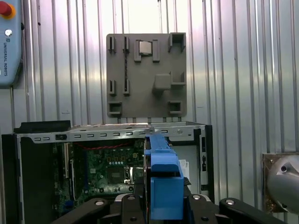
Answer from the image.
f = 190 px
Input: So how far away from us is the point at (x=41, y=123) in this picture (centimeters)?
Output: It's 34.4 cm away.
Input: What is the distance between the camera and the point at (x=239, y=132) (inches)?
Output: That's 19.6 in.
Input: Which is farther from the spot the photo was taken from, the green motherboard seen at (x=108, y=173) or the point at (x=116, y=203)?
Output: That's the green motherboard seen at (x=108, y=173).
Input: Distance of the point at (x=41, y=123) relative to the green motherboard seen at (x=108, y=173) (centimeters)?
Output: 20.8 cm
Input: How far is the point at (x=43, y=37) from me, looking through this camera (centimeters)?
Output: It's about 48.5 cm away.
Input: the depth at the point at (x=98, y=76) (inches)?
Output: That's 19.2 in.
